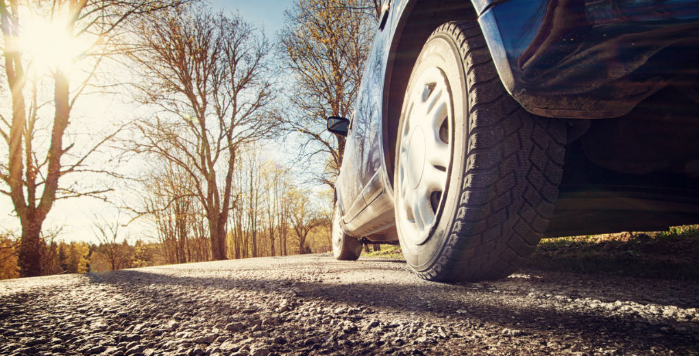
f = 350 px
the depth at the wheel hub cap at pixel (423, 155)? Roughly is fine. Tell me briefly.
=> The wheel hub cap at pixel (423, 155) is at a depth of 35 in.
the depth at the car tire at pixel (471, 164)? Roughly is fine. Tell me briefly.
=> The car tire at pixel (471, 164) is at a depth of 28 in.
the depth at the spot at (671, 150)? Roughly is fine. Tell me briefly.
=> The spot at (671, 150) is at a depth of 32 in.
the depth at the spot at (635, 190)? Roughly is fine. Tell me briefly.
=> The spot at (635, 190) is at a depth of 33 in.
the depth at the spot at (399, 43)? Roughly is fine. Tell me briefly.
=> The spot at (399, 43) is at a depth of 42 in.
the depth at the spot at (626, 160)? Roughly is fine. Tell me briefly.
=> The spot at (626, 160) is at a depth of 33 in.
